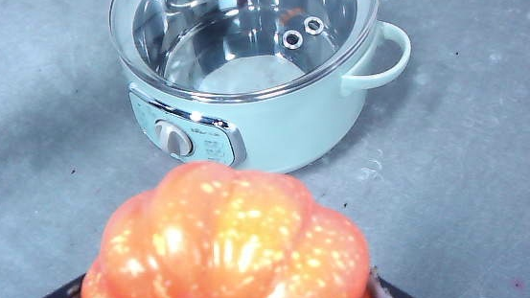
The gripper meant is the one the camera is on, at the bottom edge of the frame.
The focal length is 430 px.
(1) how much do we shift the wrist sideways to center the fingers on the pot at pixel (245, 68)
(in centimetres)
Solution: Right 1.9 centimetres
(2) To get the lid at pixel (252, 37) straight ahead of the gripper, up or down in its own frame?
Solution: Up
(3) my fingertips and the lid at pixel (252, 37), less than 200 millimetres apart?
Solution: No
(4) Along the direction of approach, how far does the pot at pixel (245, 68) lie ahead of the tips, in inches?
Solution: 16.3 inches
